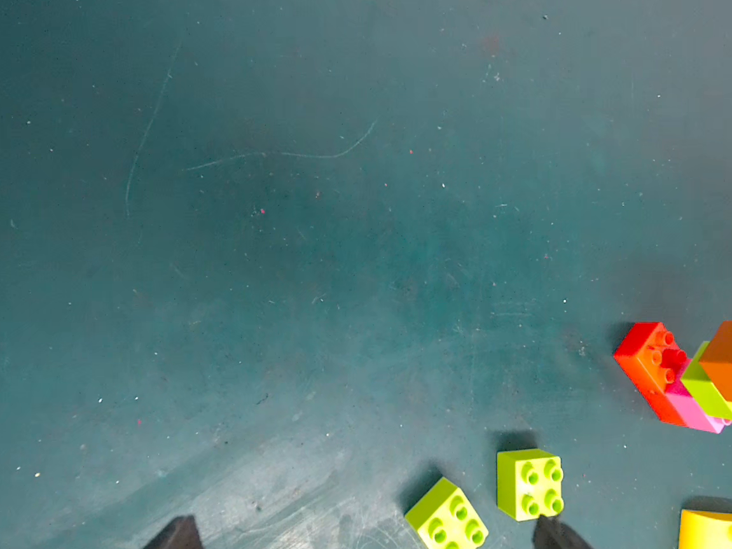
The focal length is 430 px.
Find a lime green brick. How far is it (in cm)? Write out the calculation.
Pixel: (447, 521)
Edges: (424, 543), (472, 507)
Apparent size = sqrt((472 - 424)^2 + (543 - 507)^2) = 60 px
Real size: about 3.2 cm
Depth = focal length * real size / apparent size = 430 * 3.2 / 60 = 22.9 cm
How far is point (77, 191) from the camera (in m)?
0.200
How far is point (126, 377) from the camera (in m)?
0.202
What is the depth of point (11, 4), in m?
0.196
